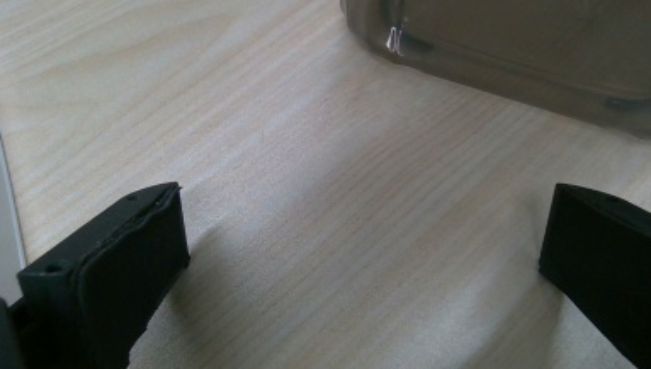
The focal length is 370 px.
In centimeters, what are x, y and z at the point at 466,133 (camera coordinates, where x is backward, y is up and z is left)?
(-11.7, 1.6, -4.5)

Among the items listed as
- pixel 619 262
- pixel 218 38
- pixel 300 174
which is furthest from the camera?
pixel 218 38

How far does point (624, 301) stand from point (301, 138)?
8.8cm

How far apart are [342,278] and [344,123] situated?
0.049 m

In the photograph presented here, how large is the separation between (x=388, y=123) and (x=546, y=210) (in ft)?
0.175

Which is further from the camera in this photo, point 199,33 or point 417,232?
point 199,33

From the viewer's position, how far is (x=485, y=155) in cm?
11.4

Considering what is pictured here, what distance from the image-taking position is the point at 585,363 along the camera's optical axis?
9.0 centimetres

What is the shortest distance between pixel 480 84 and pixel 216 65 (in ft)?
0.301

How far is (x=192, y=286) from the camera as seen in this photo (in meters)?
0.099

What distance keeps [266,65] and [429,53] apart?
58 millimetres

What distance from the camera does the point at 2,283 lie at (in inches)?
3.95

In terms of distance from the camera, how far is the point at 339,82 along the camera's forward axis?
126 mm

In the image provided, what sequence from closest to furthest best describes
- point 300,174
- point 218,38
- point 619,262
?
point 619,262, point 300,174, point 218,38

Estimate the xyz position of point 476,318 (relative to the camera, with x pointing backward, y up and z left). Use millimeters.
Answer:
(-95, -35, -39)

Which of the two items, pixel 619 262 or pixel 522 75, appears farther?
pixel 522 75

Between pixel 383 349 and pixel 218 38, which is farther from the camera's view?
pixel 218 38

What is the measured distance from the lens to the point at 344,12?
140mm

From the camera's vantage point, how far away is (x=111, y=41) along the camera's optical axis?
13.5 cm

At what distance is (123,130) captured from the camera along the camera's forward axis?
0.393 feet

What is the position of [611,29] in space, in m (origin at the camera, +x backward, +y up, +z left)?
(-0.134, 0.058, -0.106)

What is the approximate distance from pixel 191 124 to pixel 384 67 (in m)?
0.069

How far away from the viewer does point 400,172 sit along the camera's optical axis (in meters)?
0.112
